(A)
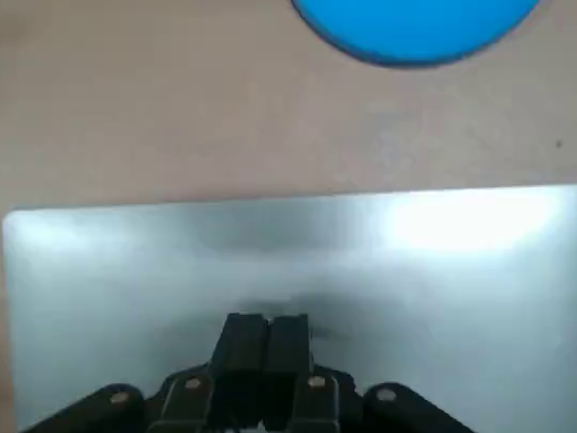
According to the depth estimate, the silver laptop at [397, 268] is 203 mm from the camera.
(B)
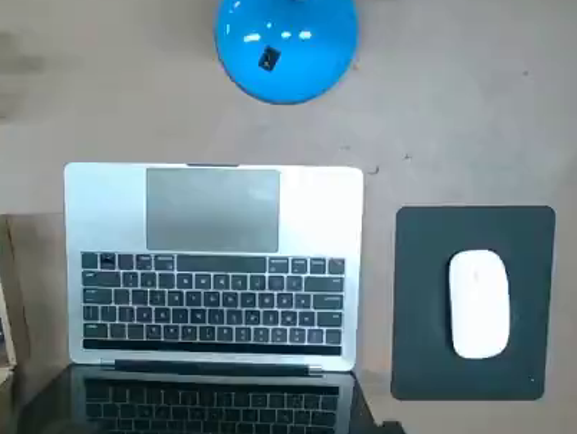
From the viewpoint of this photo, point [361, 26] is 567 mm away.
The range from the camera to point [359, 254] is 574 mm.
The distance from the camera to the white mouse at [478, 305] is 560 mm.
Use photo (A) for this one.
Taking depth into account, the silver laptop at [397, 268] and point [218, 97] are 127 mm apart.
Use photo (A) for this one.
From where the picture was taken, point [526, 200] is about 195 mm away.
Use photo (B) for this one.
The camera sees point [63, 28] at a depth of 560 mm.
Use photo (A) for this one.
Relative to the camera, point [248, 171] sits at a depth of 215 mm.
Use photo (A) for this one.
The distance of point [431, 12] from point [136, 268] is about 193 mm.
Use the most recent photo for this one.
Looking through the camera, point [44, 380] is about 579 mm away.
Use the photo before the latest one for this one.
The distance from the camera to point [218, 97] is 215 mm.
